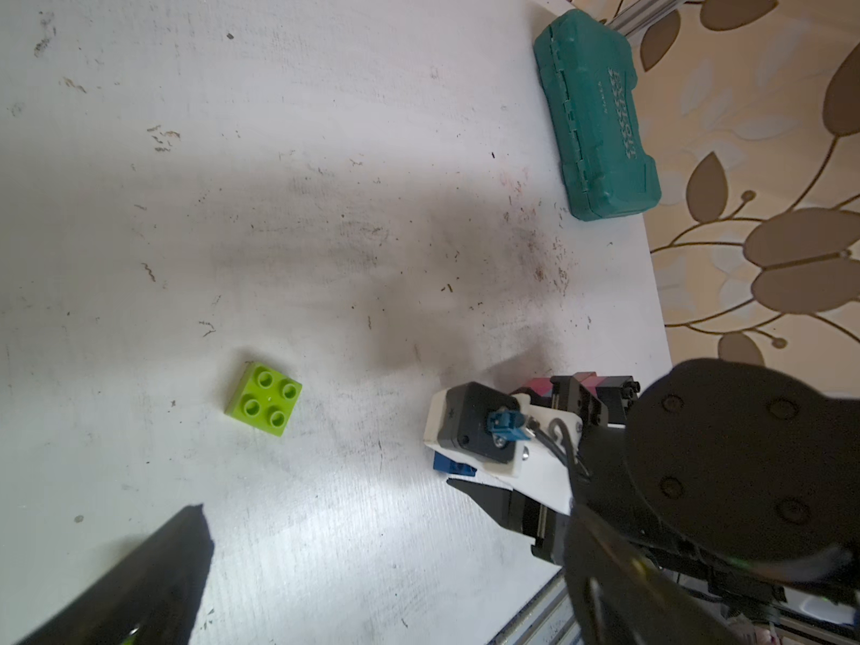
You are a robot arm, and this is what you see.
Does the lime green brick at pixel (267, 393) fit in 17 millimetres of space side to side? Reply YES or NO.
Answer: NO
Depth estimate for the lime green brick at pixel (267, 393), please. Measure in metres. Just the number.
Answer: 0.209
